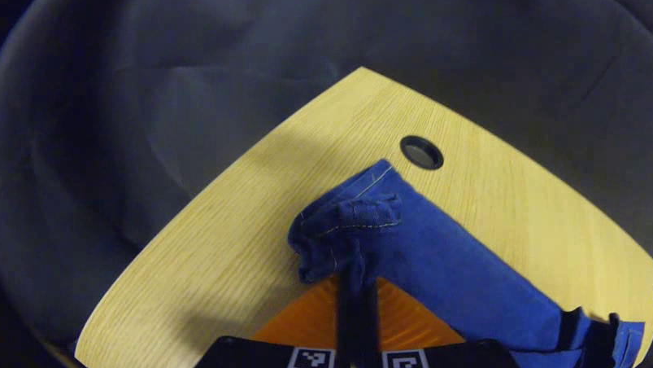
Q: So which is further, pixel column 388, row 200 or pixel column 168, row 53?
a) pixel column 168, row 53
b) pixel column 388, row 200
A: a
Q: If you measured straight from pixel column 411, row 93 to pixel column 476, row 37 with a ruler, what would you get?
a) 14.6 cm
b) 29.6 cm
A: a
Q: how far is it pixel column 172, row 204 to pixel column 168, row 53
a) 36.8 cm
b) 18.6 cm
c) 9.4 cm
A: a
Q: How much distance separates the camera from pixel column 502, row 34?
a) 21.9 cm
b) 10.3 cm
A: a
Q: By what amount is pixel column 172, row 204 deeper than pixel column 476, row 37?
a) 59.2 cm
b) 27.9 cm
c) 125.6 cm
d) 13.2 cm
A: b
